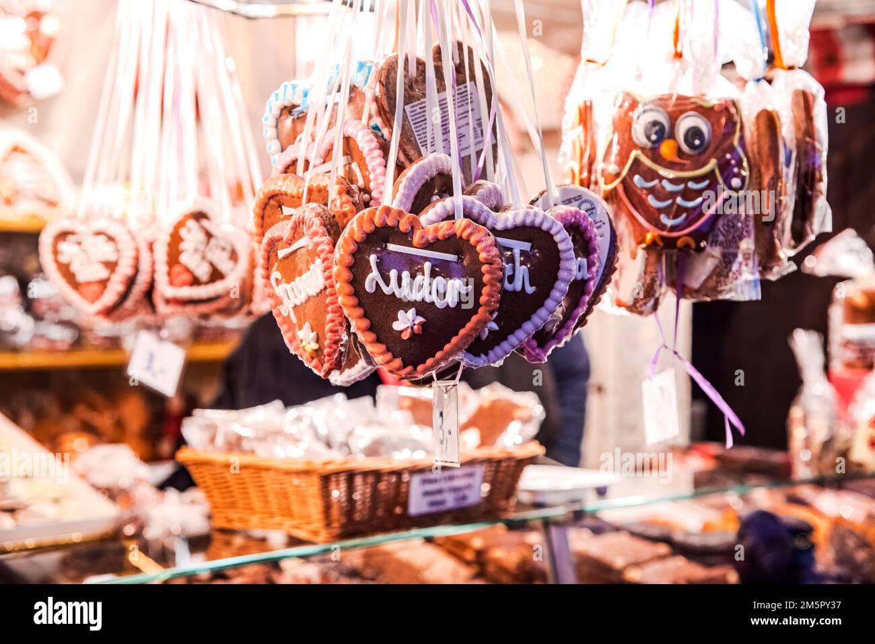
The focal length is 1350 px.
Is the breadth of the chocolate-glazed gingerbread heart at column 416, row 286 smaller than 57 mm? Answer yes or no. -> No.
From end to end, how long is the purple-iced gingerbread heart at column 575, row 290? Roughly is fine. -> 134 mm.
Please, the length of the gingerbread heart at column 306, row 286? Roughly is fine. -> 144 mm.
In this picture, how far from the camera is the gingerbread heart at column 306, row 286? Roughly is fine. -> 1156 mm.
